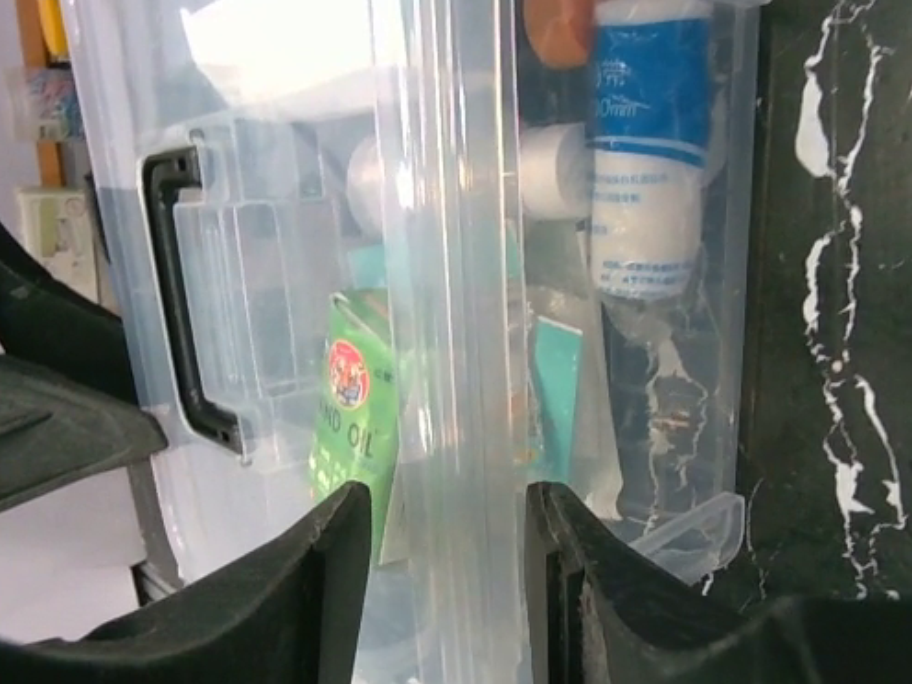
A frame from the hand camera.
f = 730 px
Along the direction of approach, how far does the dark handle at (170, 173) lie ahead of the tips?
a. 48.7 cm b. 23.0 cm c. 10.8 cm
c. 10.8 cm
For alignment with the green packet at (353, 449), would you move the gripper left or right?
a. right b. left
b. left
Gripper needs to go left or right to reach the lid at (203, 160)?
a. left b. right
a. left
